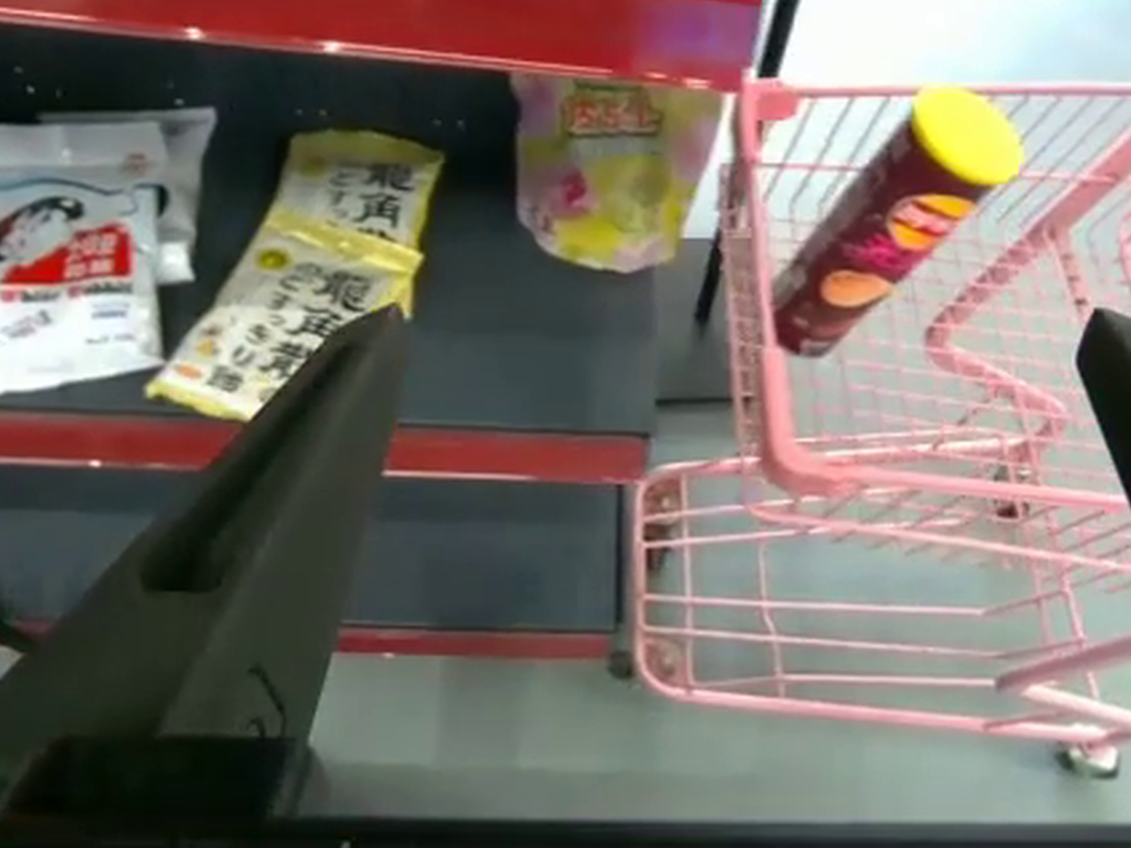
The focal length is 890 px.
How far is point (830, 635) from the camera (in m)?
1.161
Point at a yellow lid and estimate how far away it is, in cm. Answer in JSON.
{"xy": [963, 135], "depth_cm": 49.1}
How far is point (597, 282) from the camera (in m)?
0.779
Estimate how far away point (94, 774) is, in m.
0.060
